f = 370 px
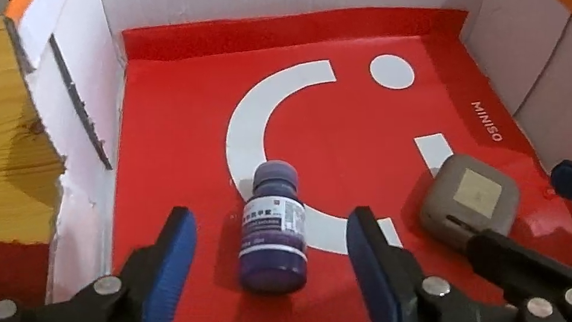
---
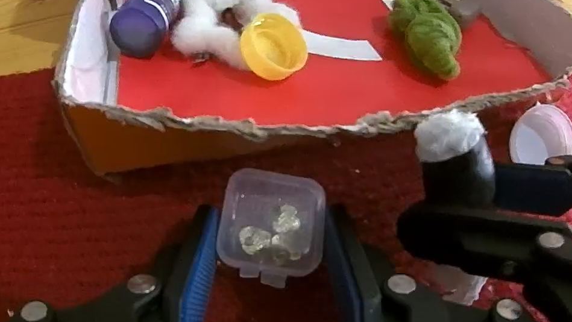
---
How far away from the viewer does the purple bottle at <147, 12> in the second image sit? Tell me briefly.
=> Roughly 15.5 centimeters.
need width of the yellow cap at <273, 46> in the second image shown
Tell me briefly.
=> Close to 3.2 centimeters.
